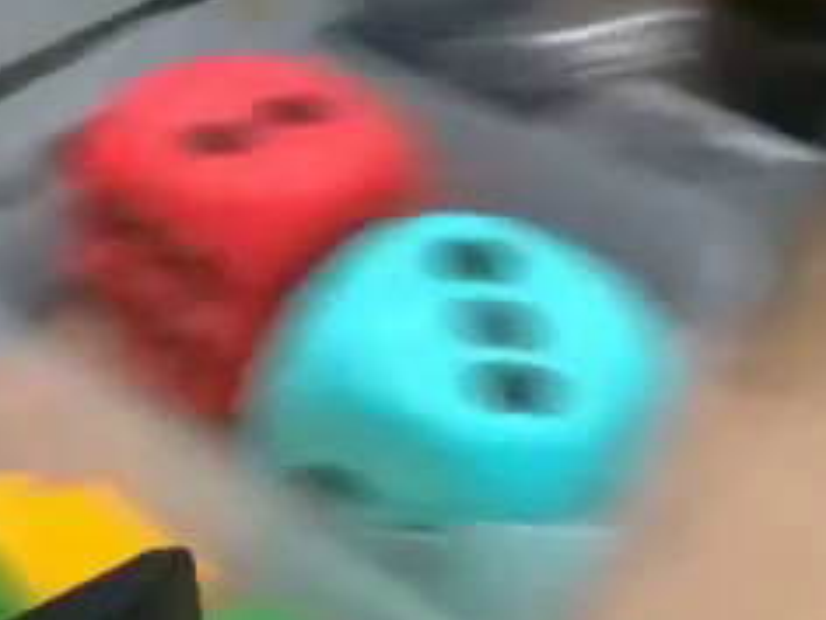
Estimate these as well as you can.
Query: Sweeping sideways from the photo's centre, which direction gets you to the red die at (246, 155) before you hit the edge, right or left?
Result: left
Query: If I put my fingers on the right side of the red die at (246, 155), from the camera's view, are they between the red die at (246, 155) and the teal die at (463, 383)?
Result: yes
